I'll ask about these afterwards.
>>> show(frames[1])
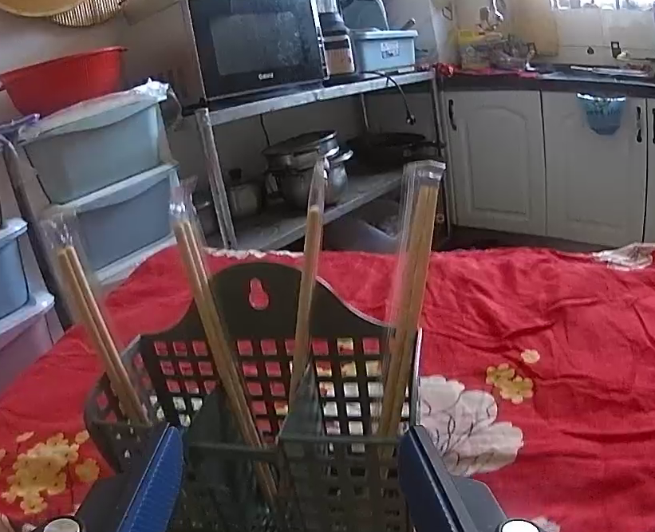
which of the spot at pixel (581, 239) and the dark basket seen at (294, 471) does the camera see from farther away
Probably the spot at pixel (581, 239).
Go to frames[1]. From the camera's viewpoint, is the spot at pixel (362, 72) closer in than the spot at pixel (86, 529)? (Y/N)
N
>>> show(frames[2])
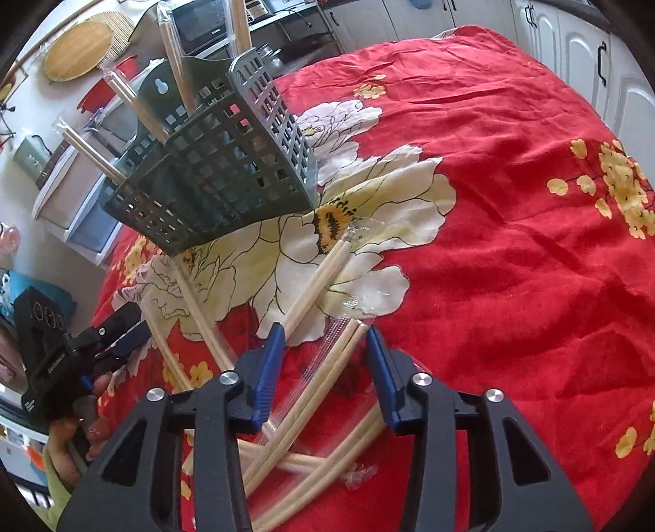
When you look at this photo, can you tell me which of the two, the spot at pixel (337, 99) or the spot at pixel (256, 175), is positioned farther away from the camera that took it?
It's the spot at pixel (337, 99).
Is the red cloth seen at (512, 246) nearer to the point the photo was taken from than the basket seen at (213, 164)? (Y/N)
Y
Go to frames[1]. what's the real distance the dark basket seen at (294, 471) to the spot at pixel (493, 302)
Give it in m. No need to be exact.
They're about 0.3 m apart.
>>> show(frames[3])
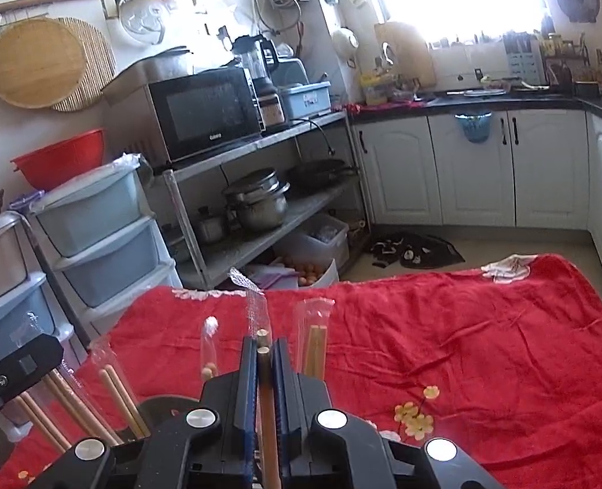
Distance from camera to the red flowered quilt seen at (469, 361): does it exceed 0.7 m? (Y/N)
N
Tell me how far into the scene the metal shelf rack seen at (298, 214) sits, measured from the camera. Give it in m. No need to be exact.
About 1.5 m from the camera.
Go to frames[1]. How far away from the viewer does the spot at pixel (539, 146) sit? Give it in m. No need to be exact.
1.7 m or so.
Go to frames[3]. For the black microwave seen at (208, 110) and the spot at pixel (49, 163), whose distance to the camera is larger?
The black microwave seen at (208, 110), it's more distant.
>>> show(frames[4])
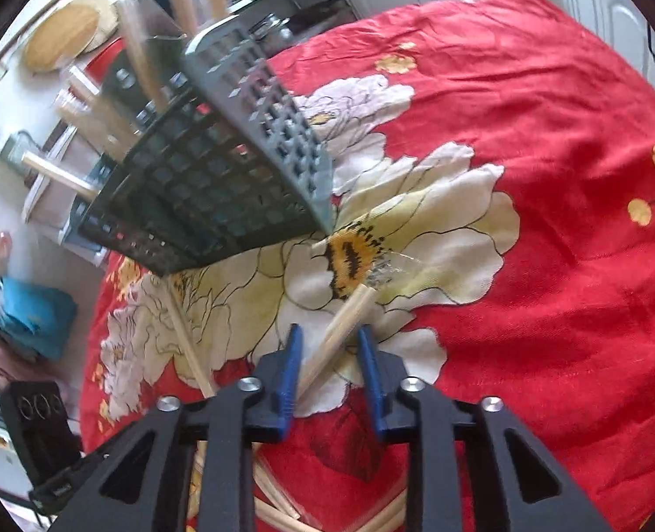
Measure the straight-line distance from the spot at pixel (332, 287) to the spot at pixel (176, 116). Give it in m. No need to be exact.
I'd say 0.1 m.
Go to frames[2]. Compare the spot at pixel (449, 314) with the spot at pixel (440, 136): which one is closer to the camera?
Looks like the spot at pixel (449, 314).
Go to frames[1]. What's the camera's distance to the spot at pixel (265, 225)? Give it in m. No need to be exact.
1.3 m from the camera.
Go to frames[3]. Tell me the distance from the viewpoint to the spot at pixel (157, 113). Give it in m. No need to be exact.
That's 0.9 m.
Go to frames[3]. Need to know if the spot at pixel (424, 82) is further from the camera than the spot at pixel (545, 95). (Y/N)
Y
